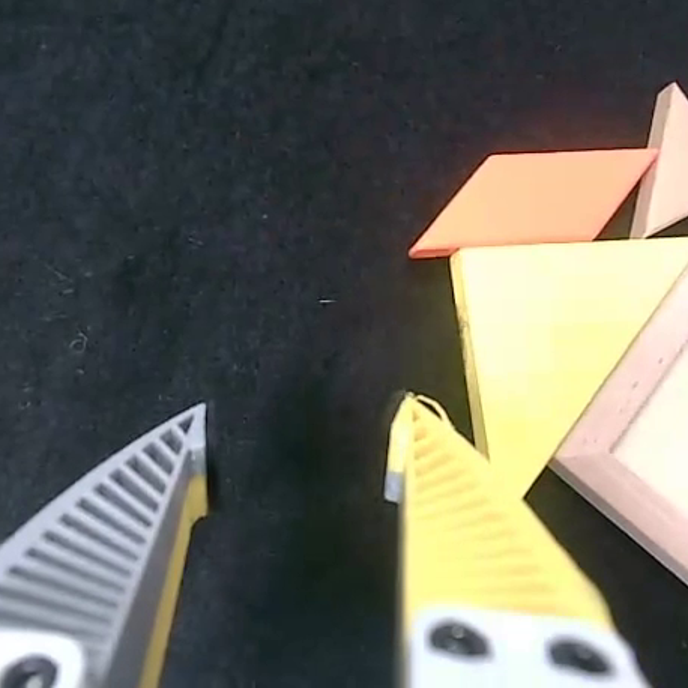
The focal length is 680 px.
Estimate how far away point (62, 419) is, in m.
0.166
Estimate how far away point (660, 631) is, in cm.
16.5
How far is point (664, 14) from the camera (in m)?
0.201
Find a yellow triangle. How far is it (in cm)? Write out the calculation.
Location: (549, 313)
Endpoints: (452, 258), (611, 369)
Apparent size = sqrt((611 - 452)^2 + (369 - 258)^2) = 194 px
Actual size ≈ 4.9 cm
Distance from the camera = focal length * actual size / apparent size = 680 * 4.9 / 194 = 17.2 cm
